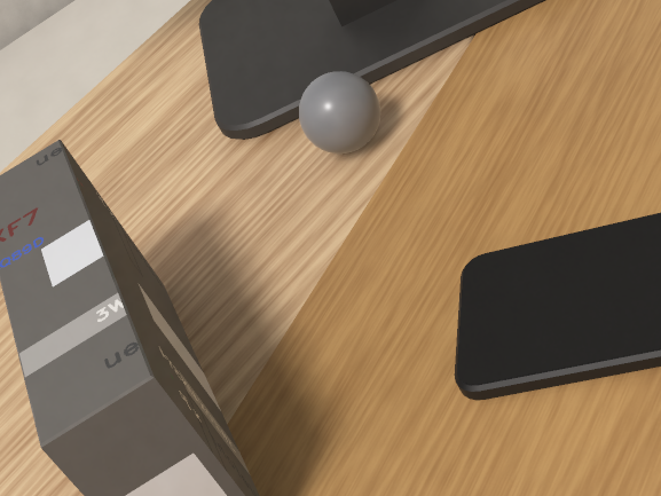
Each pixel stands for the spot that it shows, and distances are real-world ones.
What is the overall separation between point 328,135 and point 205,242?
0.264 ft

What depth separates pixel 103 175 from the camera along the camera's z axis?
0.692 metres

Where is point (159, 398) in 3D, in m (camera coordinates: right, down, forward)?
(-0.054, 0.048, 0.391)

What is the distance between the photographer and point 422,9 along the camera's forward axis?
65.5 cm

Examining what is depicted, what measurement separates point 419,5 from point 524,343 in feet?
0.878

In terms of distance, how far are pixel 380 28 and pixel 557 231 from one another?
206 millimetres

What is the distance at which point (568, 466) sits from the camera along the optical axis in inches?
16.20

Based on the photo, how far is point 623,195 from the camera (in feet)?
1.632

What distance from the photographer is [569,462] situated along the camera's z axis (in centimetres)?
41.3

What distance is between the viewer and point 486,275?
1.590ft

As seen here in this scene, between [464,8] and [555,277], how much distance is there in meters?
0.218

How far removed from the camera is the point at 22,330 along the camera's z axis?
17.14 inches

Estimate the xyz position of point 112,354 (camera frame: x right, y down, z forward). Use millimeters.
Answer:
(-71, 35, 403)

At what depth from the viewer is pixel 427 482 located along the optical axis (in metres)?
0.432

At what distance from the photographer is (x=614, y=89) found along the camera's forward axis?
1.807 ft

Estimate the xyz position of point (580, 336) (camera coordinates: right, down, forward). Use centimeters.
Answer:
(9.0, 3.2, 44.0)
